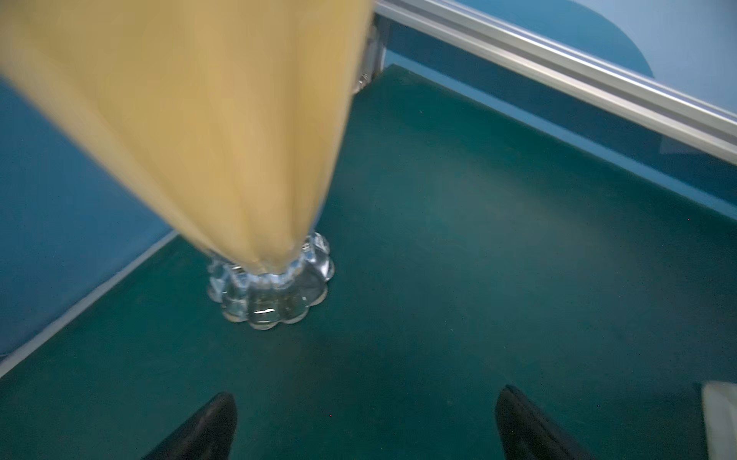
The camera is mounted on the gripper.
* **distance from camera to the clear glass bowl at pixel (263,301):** 0.17 m
